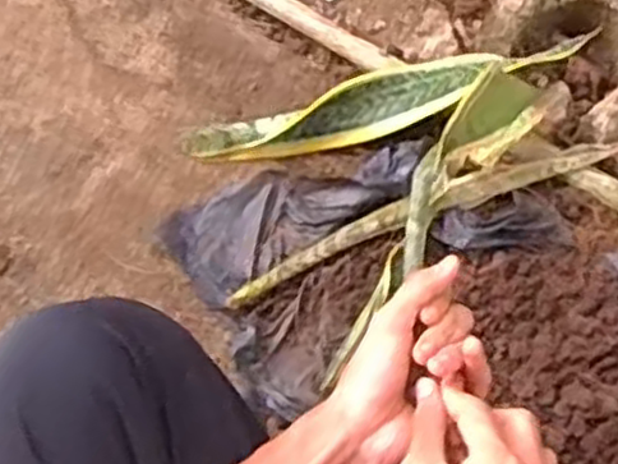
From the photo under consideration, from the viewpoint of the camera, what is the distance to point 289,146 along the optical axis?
30.12 inches

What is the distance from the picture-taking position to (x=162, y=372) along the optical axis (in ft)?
1.618

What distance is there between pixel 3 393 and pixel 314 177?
13.21 inches

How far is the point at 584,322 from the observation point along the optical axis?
27.46 inches

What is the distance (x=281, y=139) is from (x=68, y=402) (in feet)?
1.133

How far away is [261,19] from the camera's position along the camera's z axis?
82.6cm

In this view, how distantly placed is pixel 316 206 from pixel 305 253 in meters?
0.043

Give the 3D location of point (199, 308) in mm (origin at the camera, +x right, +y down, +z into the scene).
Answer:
(-87, 61, 717)

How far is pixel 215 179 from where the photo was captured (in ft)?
2.496

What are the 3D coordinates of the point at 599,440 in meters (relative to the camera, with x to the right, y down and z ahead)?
(0.209, 0.151, 0.660)

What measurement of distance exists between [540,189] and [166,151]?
12.33 inches

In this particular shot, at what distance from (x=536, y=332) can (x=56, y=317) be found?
0.373 meters

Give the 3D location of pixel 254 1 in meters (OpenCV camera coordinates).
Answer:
(-0.049, -0.203, 0.806)

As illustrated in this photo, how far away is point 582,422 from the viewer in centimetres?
66.3

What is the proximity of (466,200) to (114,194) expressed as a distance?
291 mm

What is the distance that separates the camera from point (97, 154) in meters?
0.769

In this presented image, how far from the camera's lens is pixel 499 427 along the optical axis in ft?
1.516

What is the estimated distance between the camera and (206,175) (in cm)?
76.1
